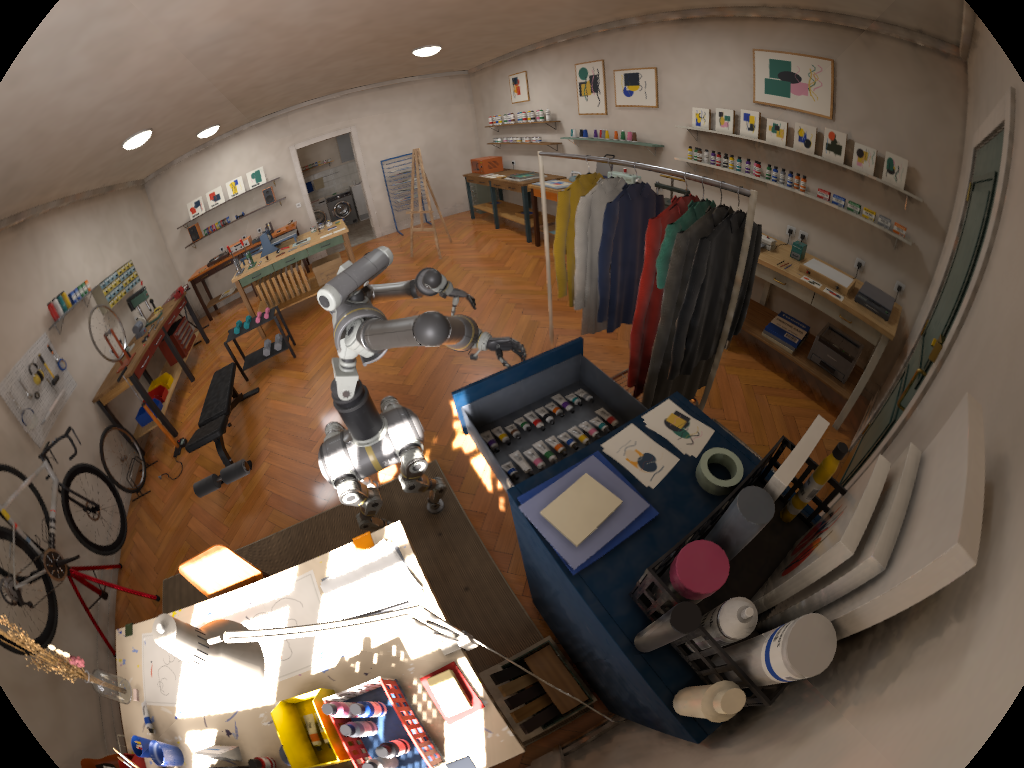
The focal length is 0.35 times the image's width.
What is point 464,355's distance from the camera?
112.92 inches

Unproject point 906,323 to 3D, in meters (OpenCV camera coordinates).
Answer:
(2.924, -0.448, 1.452)

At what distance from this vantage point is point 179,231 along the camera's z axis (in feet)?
12.515

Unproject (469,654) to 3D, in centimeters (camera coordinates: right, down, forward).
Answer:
(-18.6, 118.2, 124.8)

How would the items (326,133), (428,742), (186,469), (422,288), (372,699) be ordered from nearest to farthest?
(428,742) → (372,699) → (422,288) → (186,469) → (326,133)

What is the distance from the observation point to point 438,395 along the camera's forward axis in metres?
2.540

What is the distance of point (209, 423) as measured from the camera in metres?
1.975

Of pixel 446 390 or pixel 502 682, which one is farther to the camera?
pixel 446 390

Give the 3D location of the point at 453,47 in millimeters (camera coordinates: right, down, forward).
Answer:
(-744, -4280, 3082)

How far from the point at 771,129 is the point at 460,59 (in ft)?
15.016

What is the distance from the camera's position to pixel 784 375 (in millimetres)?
2293

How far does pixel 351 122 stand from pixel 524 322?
196.94 inches

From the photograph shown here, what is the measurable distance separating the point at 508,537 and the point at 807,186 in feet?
10.718

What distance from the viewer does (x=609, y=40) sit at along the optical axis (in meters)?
2.480

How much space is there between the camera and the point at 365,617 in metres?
0.428

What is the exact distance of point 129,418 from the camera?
89.13 inches

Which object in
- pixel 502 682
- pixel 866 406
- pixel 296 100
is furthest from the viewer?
pixel 296 100

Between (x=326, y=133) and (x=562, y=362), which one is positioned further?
(x=326, y=133)

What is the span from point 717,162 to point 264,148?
20.920ft

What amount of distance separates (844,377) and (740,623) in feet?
8.465

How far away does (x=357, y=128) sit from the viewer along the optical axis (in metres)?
4.629

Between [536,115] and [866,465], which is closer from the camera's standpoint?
[866,465]

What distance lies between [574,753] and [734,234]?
1.872 meters
